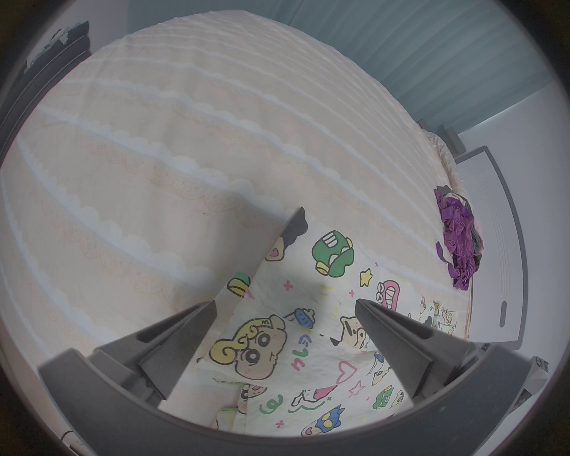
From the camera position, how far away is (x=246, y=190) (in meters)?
0.132

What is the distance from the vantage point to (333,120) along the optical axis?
0.222 m

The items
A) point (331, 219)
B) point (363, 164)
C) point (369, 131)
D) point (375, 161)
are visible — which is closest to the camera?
point (331, 219)

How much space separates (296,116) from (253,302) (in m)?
0.229

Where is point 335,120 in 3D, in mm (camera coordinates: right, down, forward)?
(88, -187, 225)

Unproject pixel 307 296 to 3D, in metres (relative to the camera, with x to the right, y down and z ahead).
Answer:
(0.021, 0.062, 0.132)

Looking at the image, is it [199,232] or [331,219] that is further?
[331,219]

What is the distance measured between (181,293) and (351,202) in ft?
0.656

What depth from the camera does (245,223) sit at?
0.125 metres

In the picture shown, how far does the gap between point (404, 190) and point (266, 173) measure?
0.990 feet

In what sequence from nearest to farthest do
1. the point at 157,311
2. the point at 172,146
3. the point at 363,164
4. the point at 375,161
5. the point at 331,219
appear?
1. the point at 157,311
2. the point at 172,146
3. the point at 331,219
4. the point at 363,164
5. the point at 375,161

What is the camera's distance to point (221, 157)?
12.9 centimetres

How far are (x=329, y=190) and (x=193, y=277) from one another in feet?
0.531

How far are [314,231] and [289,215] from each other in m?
0.030

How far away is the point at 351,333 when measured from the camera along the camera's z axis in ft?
0.451

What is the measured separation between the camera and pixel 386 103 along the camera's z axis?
47.2cm

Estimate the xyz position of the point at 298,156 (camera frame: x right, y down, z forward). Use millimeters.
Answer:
(17, -83, 167)

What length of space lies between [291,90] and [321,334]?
33.9 centimetres

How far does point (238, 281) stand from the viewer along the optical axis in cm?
11.2

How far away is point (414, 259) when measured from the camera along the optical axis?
22.9cm

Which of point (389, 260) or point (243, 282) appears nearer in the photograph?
point (243, 282)

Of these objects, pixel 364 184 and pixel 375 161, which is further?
pixel 375 161

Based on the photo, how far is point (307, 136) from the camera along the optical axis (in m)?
0.183
